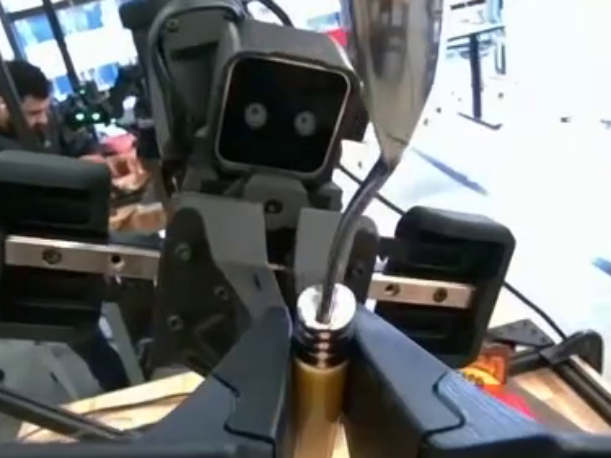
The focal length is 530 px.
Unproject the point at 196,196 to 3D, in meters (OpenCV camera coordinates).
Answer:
(-0.034, -0.010, 0.162)

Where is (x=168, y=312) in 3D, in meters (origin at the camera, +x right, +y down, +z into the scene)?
(-0.044, 0.027, 0.168)

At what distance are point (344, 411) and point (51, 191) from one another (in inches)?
5.04

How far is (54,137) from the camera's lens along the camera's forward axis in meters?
1.784

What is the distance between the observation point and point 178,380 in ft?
2.573

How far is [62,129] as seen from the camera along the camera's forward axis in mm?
1827

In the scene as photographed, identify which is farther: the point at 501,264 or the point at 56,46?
the point at 56,46

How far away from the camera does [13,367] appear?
2.278 metres

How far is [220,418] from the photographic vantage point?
0.203ft

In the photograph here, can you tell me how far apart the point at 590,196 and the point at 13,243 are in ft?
10.881

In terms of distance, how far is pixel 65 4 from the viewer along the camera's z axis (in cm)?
327.2

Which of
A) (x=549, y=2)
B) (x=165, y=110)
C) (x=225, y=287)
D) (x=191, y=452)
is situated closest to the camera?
(x=191, y=452)

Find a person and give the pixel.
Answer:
[23,92]

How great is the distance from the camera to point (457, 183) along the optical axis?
11.772 feet

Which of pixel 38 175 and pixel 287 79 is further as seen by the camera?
pixel 287 79

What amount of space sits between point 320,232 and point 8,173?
9.9 cm

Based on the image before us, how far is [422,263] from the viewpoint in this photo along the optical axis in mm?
209
